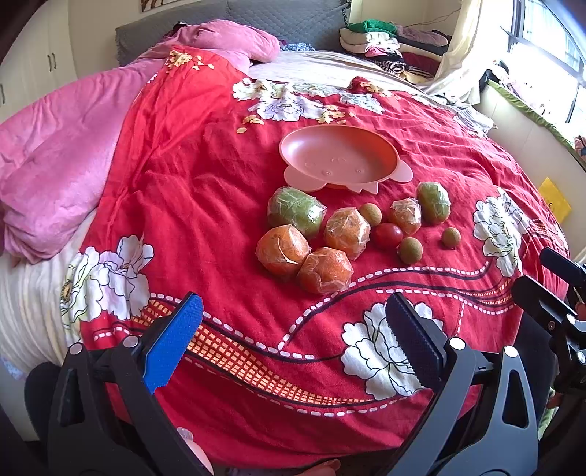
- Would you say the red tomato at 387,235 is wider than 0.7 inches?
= Yes.
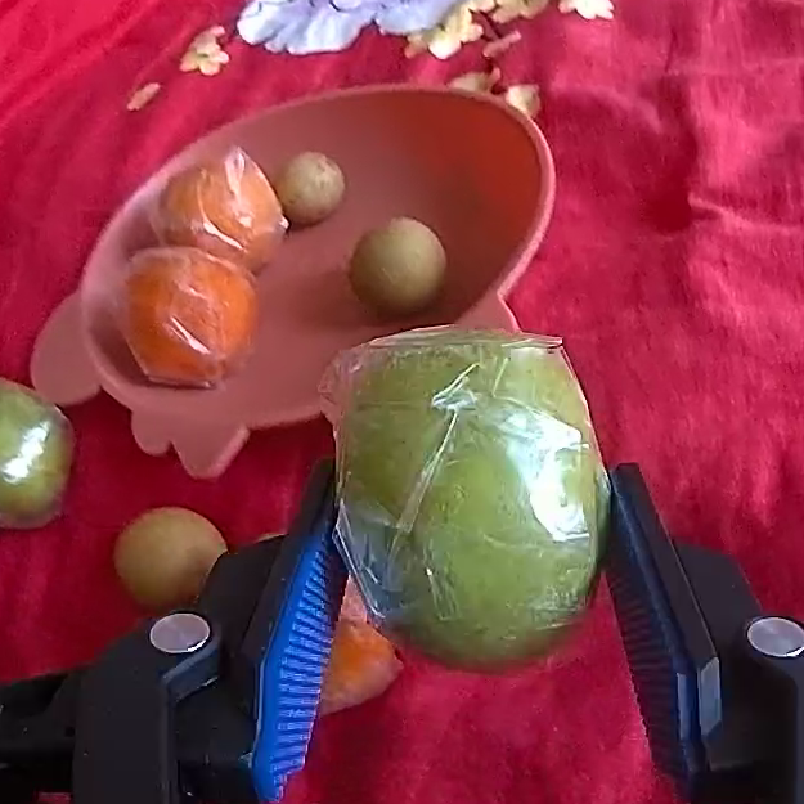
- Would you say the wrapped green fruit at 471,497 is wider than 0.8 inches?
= Yes.
